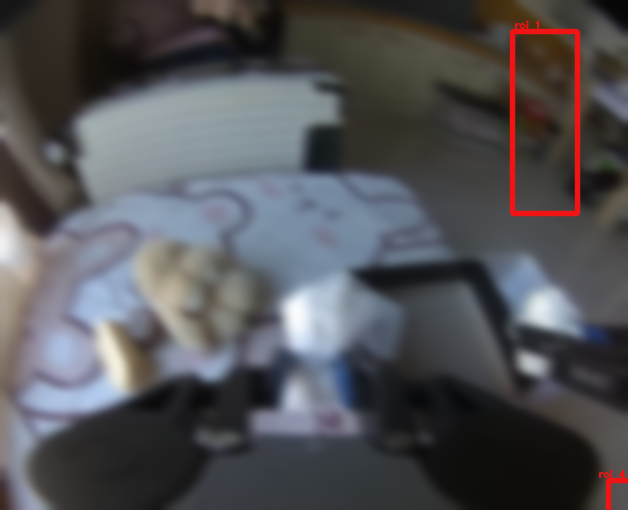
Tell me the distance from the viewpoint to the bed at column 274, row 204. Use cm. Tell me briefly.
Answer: About 45.0 centimeters.
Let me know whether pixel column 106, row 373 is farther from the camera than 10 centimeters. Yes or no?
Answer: Yes
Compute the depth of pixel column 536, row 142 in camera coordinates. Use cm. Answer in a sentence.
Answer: It's roughly 113.9 centimeters from the lens.
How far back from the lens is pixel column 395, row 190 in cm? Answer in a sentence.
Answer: The camera is 51.0 centimeters from pixel column 395, row 190.
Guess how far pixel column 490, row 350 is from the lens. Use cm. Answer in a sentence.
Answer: Its depth is about 32.5 centimeters.
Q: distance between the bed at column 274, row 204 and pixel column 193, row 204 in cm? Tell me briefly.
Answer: About 13.3 centimeters apart.
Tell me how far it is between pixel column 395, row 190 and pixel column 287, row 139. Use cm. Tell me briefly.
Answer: Around 21.7 centimeters.
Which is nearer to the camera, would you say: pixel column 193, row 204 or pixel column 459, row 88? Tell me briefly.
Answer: Pixel column 193, row 204, by the look of it.
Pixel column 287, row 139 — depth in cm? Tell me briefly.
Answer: 44.5 centimeters from the camera.
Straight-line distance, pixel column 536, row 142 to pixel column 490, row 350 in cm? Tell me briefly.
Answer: approx 158.4 centimeters
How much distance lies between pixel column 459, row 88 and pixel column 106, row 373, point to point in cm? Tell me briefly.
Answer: Roughly 160.6 centimeters.
